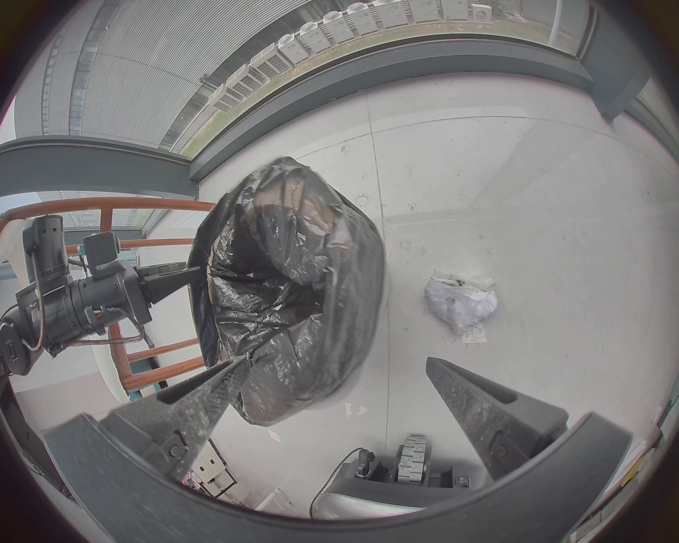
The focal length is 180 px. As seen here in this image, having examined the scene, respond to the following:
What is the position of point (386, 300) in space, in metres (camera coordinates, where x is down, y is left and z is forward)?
(0.057, -0.100, 0.371)

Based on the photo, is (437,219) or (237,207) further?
(437,219)

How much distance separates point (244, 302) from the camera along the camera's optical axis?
8.67 inches

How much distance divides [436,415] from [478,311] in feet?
0.96

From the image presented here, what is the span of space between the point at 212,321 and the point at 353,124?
0.48 meters

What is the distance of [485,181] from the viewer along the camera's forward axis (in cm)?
26.3

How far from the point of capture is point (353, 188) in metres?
0.38

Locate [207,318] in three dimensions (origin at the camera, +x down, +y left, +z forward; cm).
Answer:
(6.4, 18.0, 21.6)

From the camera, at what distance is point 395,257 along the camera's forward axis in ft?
1.16

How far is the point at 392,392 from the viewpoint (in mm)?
379

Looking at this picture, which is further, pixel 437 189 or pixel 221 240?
pixel 437 189

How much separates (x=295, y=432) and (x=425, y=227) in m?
0.80

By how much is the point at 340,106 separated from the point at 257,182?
15.73 inches

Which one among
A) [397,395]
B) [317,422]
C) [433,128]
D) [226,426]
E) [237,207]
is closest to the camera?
[237,207]

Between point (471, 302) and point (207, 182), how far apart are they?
958 mm

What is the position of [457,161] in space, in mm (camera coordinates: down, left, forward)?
(-213, -227, 281)

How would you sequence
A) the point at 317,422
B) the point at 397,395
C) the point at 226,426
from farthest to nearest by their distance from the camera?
1. the point at 226,426
2. the point at 317,422
3. the point at 397,395

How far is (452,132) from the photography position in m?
0.27

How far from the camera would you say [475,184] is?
0.894 feet

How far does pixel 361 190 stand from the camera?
1.212 feet

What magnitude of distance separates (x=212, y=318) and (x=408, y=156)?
445mm

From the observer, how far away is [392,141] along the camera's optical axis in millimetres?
329

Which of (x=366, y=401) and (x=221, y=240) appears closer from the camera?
(x=221, y=240)
